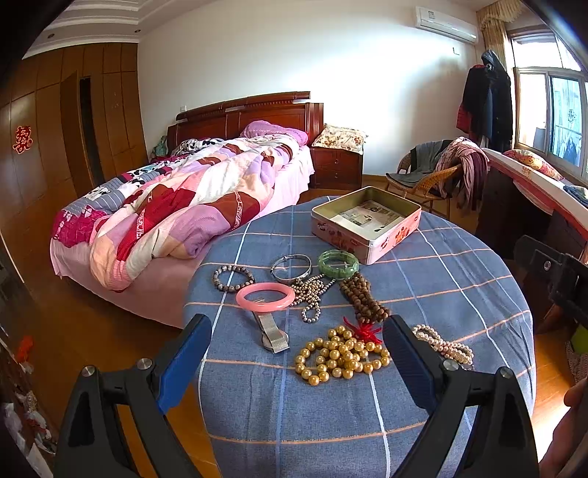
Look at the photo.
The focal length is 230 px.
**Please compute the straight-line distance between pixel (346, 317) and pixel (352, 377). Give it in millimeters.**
About 85 mm

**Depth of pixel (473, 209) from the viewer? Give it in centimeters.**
About 99.5 cm

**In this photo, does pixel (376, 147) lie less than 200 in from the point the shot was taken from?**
Yes

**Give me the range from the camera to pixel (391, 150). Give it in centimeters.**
About 221.9 cm

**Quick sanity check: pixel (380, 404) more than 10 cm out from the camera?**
Yes

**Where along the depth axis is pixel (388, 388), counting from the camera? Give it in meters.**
About 0.185 m

